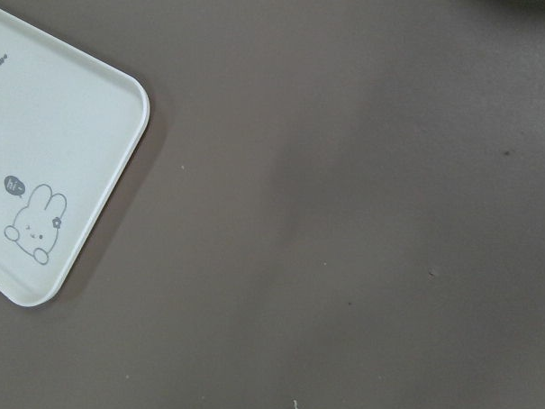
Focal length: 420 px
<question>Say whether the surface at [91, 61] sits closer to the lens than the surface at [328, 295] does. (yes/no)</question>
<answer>No.</answer>
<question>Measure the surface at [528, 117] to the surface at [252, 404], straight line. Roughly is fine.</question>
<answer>28 centimetres.</answer>
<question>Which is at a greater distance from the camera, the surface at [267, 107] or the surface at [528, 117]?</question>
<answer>The surface at [267, 107].</answer>
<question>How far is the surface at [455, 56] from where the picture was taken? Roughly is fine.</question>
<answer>30 centimetres.</answer>
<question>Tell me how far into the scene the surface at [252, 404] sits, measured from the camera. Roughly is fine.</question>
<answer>31 centimetres.</answer>
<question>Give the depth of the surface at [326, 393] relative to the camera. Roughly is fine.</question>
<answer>29 centimetres.</answer>
